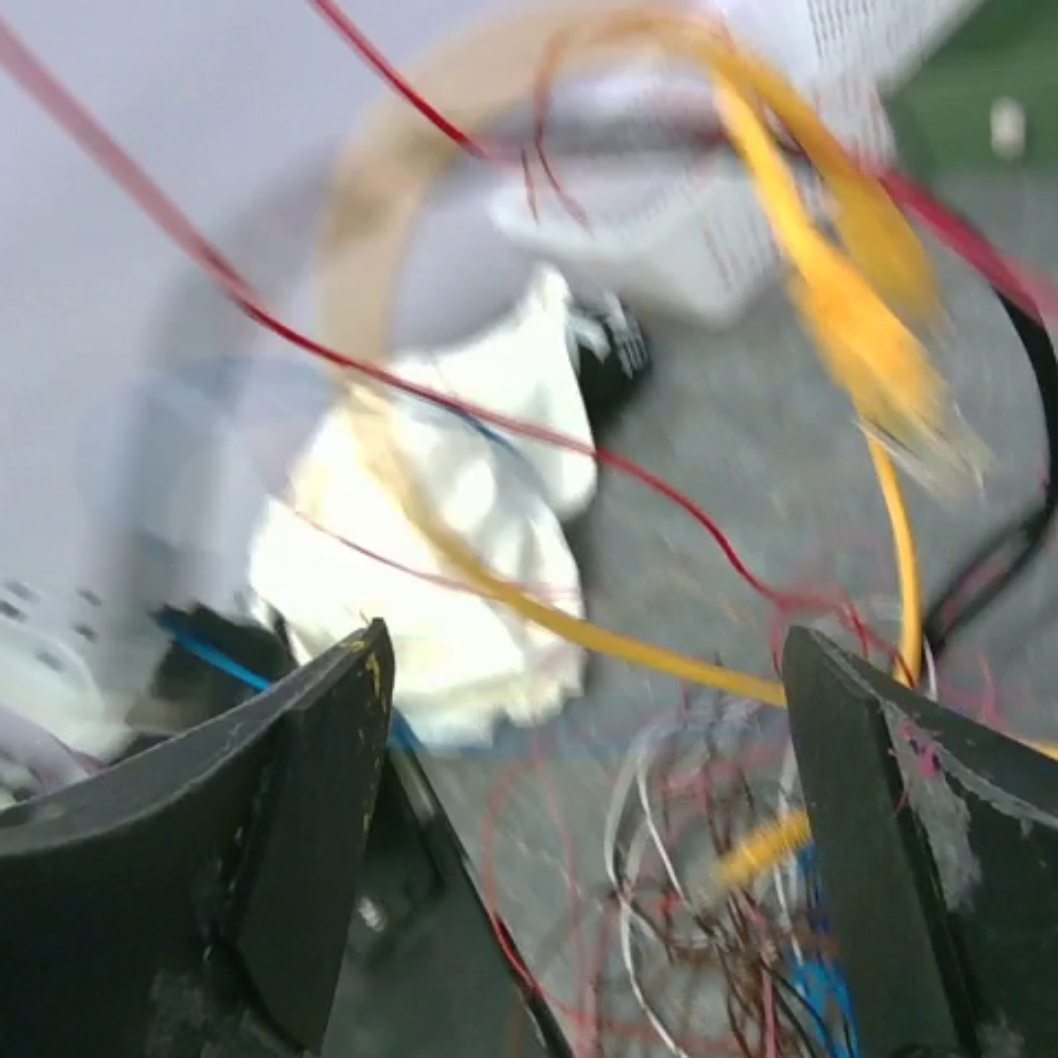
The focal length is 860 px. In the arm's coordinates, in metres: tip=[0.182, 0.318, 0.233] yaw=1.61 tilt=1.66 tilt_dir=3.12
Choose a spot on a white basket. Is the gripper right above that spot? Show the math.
White basket: pixel (675, 241)
Where the gripper would land: (947, 1011)
Offset right in the picture ≈ -0.014 m
Offset up in the picture ≈ 0.405 m
Picture right, in the arm's axes = (cos(yaw), sin(yaw)) = (cos(1.61), sin(1.61)) = (-0.039, 0.999)
Picture up, in the arm's axes = (-sin(yaw), cos(yaw)) = (-0.999, -0.039)
Move = offset right × picture right + offset up × picture up = -0.014 × (-0.039, 0.999) + 0.405 × (-0.999, -0.039) = (-0.404, -0.030) m
Target = tip + move = (0.182, 0.318) + (-0.404, -0.030) = (-0.222, 0.288) m
Length of the move = √((-0.404)² + (-0.030)²) = 0.405 m
Lined up (within 0.02 m)? 0.405 ≥ 0.02, so no
